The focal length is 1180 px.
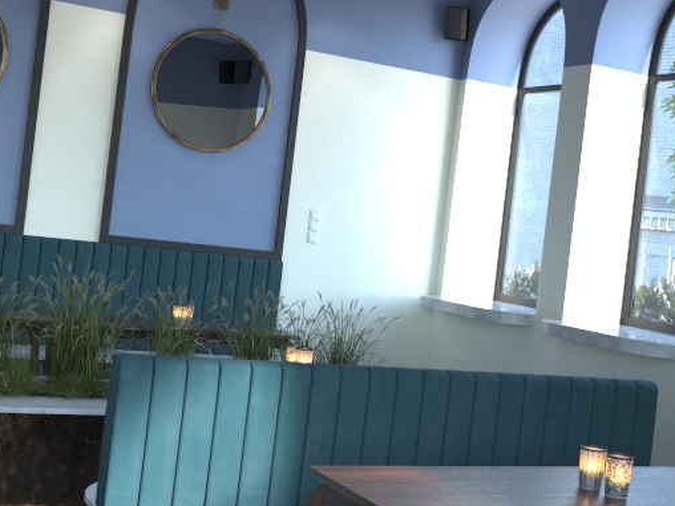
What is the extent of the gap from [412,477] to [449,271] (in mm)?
5774

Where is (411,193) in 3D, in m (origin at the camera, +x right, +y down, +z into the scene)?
(0.56, -0.46, 8.99)

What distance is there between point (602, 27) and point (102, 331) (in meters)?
3.70

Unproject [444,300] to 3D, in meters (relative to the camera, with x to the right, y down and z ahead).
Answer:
(0.76, 0.34, 8.38)

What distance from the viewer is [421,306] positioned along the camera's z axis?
342 inches

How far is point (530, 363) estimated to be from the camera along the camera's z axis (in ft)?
25.7

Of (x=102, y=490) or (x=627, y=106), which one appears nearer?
(x=102, y=490)

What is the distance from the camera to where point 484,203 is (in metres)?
9.14

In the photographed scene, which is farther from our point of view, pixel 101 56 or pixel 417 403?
pixel 101 56

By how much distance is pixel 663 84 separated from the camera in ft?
25.0

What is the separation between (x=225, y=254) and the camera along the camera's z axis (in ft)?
27.5

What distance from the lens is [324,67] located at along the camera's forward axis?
28.3 feet

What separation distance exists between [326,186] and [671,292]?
2689 millimetres

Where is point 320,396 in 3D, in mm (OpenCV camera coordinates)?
(-55, 494, 4095)

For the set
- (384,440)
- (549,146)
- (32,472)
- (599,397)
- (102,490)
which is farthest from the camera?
(549,146)

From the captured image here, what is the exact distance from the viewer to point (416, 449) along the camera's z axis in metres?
4.28

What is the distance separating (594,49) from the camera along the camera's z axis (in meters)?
7.52

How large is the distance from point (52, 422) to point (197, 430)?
5.96ft

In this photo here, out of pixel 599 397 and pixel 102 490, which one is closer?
pixel 102 490

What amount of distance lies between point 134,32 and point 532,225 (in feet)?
10.5

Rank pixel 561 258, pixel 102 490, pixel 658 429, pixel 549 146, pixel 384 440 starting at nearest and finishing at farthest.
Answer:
pixel 102 490 → pixel 384 440 → pixel 658 429 → pixel 561 258 → pixel 549 146

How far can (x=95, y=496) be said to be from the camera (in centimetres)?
404

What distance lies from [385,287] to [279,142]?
138 cm
